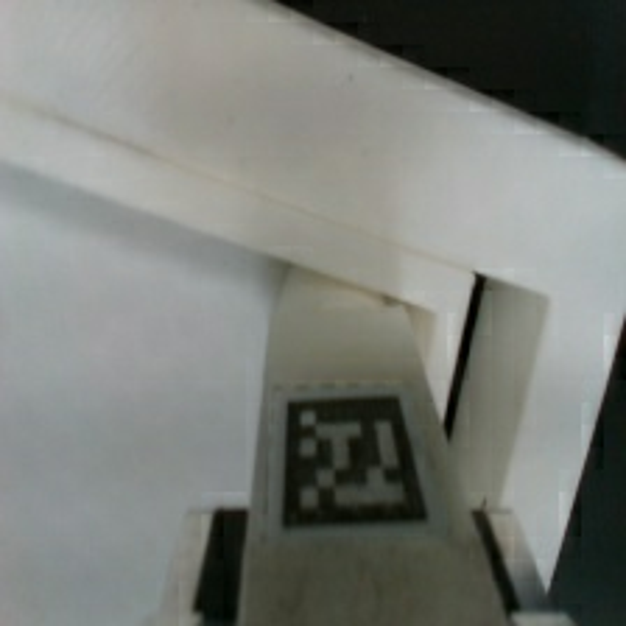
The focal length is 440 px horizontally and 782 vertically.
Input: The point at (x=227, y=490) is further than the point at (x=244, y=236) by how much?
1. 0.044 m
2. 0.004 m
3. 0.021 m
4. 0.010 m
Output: 1.
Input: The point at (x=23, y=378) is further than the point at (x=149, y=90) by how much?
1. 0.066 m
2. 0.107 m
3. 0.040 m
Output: 3.
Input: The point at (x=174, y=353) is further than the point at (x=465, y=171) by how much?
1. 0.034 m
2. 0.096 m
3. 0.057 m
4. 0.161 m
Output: 1.
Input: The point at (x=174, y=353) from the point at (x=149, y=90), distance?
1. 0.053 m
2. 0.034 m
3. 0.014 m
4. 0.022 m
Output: 1.
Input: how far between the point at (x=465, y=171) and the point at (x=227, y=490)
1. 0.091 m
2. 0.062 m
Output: 1.
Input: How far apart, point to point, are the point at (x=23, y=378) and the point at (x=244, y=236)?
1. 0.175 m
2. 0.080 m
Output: 2.
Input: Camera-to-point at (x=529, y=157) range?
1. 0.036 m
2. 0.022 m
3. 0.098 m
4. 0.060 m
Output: 3.
